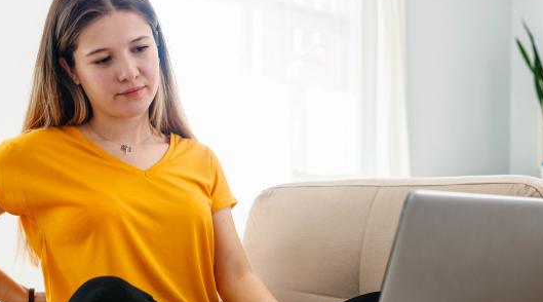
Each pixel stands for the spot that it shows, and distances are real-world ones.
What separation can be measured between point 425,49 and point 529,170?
4.16ft

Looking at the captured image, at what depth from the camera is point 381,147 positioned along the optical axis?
4381mm

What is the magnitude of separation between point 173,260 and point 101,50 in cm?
39

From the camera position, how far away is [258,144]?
3.76m

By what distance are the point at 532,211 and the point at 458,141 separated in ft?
14.3

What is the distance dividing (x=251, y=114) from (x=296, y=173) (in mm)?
443

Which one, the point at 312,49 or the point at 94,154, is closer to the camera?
the point at 94,154

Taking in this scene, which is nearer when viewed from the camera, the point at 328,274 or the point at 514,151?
the point at 328,274

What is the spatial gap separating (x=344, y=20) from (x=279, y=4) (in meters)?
0.55

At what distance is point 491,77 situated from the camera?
5309mm

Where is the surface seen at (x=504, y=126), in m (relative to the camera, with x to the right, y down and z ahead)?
(1.72, -0.18, 5.40)

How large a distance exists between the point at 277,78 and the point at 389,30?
0.98 m

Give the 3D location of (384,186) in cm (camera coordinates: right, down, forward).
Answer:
(23, 7, 150)

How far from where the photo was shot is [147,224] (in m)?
1.28

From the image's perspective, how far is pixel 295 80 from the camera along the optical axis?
3991mm

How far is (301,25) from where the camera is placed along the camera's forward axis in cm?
407

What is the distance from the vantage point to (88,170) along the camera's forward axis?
1.28 metres

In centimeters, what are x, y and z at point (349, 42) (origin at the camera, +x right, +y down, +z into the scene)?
(46, -64, 437)

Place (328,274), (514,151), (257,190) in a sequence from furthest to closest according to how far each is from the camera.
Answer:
1. (514,151)
2. (257,190)
3. (328,274)

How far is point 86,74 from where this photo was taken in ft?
4.22

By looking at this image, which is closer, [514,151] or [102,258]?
[102,258]

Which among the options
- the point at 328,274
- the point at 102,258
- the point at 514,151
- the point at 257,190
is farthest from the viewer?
the point at 514,151

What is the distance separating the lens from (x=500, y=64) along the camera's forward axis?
17.7ft
